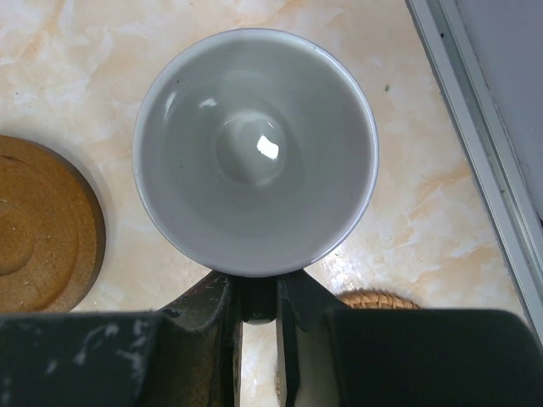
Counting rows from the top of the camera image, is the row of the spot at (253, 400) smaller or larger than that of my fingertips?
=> larger
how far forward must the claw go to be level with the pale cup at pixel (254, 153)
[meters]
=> 0.026
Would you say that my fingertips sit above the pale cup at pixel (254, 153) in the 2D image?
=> no
